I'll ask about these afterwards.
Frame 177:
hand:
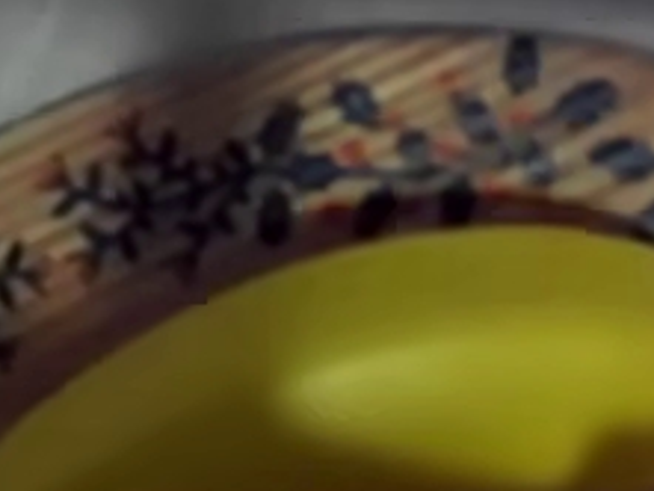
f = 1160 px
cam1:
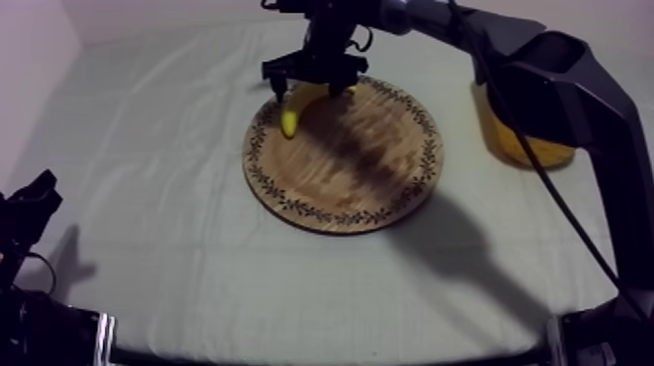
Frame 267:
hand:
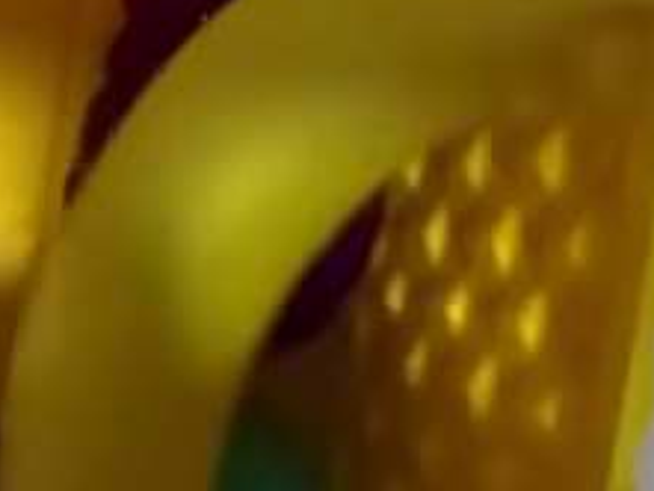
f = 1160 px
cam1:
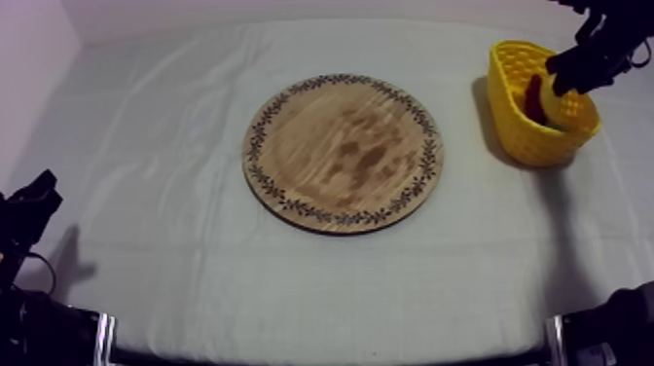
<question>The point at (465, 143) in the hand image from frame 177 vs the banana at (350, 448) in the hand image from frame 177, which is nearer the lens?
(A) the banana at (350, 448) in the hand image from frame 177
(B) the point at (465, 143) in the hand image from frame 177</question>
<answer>(A)</answer>
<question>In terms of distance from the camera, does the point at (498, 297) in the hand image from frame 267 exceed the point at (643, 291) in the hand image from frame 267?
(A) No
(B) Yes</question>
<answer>(B)</answer>
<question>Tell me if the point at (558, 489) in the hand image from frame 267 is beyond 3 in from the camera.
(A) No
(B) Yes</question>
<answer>(B)</answer>
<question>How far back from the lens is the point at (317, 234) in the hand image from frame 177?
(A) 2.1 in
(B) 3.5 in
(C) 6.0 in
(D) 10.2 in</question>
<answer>(C)</answer>
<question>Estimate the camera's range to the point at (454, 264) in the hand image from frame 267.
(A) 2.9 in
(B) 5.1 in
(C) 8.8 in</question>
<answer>(C)</answer>
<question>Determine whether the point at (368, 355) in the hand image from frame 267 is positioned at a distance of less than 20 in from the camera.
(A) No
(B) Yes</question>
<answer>(B)</answer>
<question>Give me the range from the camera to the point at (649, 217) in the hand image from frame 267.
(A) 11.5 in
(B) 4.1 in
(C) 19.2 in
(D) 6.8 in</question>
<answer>(D)</answer>
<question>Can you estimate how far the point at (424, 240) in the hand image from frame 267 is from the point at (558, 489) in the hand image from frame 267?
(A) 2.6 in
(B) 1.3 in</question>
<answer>(A)</answer>
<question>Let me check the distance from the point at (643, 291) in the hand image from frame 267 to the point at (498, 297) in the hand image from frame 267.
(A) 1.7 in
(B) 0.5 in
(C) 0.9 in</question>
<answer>(A)</answer>
